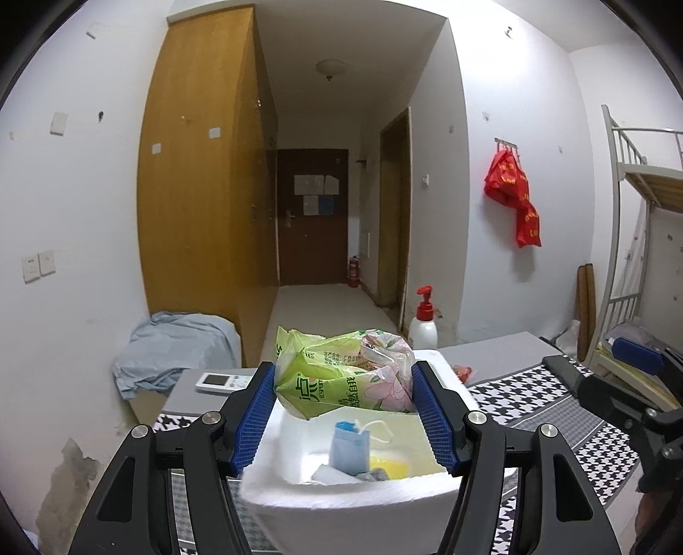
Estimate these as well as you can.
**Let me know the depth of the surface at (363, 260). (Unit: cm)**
373

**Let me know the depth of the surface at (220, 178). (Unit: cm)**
114

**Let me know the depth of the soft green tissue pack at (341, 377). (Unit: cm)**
11

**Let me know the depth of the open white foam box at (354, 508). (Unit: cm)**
11

